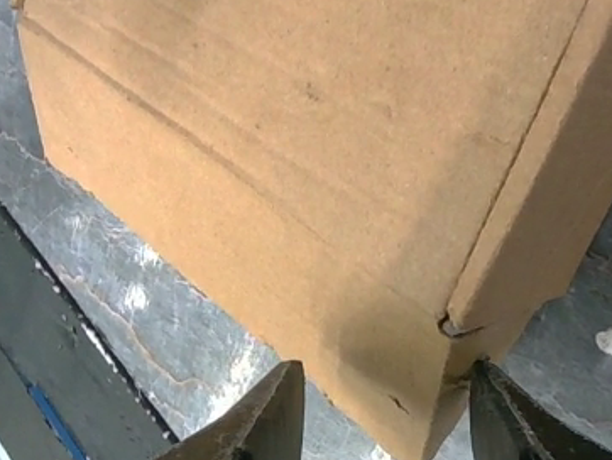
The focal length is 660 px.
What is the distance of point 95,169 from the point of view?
0.21 meters

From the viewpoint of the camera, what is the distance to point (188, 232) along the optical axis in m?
0.18

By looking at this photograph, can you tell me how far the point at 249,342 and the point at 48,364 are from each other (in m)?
0.15

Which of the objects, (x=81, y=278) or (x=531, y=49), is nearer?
(x=531, y=49)

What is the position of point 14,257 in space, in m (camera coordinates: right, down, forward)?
(-0.145, 0.015, 0.351)

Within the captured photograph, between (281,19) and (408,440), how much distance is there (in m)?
0.09

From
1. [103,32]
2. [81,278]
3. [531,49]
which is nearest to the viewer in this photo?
[531,49]

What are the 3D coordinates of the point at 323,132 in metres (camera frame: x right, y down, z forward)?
(0.004, -0.019, 0.137)

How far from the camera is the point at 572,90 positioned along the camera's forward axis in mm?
99

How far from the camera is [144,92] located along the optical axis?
179 millimetres

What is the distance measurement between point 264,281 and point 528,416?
7.7 centimetres

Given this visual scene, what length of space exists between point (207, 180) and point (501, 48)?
83mm

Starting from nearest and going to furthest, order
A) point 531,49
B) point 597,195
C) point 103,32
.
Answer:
point 531,49 < point 597,195 < point 103,32

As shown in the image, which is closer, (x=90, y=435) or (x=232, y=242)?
(x=232, y=242)

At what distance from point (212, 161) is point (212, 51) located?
2.5 centimetres

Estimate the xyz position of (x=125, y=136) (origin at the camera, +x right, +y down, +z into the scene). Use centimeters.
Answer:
(-4.8, -2.5, 19.2)

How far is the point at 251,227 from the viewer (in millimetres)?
158

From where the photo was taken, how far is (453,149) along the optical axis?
0.12 meters

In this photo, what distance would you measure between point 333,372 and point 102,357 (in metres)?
0.18

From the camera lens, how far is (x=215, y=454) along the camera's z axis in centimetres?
9.2

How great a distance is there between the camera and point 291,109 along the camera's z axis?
0.469 ft

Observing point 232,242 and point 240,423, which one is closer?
point 240,423

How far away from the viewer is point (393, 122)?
0.12 m
